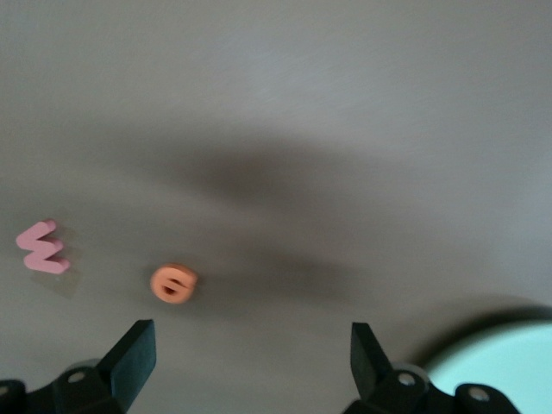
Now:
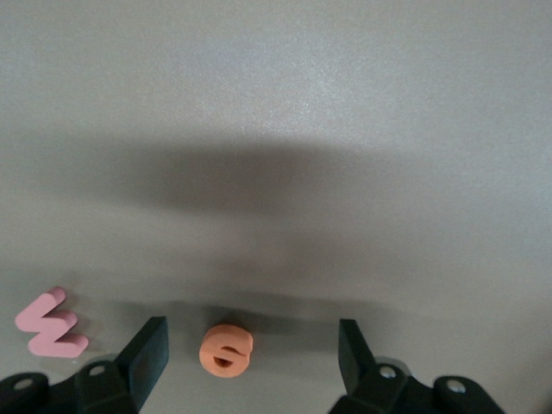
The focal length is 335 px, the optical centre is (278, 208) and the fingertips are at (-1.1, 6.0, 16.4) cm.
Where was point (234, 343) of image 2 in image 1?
[179, 278]
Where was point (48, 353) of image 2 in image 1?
[39, 267]
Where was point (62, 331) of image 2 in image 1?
[51, 252]
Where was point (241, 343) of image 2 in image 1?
[185, 278]
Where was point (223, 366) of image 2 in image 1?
[170, 293]
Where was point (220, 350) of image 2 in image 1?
[168, 281]
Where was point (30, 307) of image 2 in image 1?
[28, 231]
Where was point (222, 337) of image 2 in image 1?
[170, 271]
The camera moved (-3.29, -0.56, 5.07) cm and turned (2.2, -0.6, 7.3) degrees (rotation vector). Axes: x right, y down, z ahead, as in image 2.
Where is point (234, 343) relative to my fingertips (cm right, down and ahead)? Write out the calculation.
Match in image 1: (179, 278)
Lens distortion: small
Without the rotation = (179, 278) rotated by (-2.2, 0.6, -7.3) degrees = (192, 303)
Shift in x = 192 - 234 = -42 px
Pixels from centre = 192 - 278 = -86 px
Depth = (focal length * move right - pixels from centre * move ahead) / shift = (335 * (-3.29) - (-86) * 5.07) / (-42) = (-1102.15 - (-436.02)) / (-42) = -666.13 / (-42) = 15.9 cm
Right of the camera = (x - centre x) * depth / focal length = (234 - 278) * 15.9 / 335 = -2.1 cm
Down from the camera = (y - centre y) * depth / focal length = (343 - 208) * 15.9 / 335 = 6.4 cm
From the fingertips = (right, down, depth) - fingertips = (-2.1, 6.4, 15.9) - (-1.1, 6.0, 16.4) = (-1.0, 0.4, -0.5) cm
Is that point where the fingertips would close? yes
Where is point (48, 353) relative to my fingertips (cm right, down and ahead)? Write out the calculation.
Match in image 1: (39, 267)
Lens distortion: small
Without the rotation = (39, 267) rotated by (-2.2, 0.6, -7.3) degrees = (52, 310)
Shift in y = 310 - 353 = -43 px
Pixels from centre = 310 - 208 = 102 px
Depth = (focal length * move down - pixels from centre * move ahead) / shift = (335 * (-0.56) - 102 * 5.07) / (-43) = (-187.6 - 517.14) / (-43) = -704.74 / (-43) = 16.4 cm
Right of the camera: about -11.4 cm
Down from the camera: about 7.2 cm
From the fingertips = (right, down, depth) - fingertips = (-11.4, 7.2, 16.4) - (-1.1, 6.0, 16.4) = (-10.3, 1.2, 0.0) cm
Is that point where the fingertips would close? no
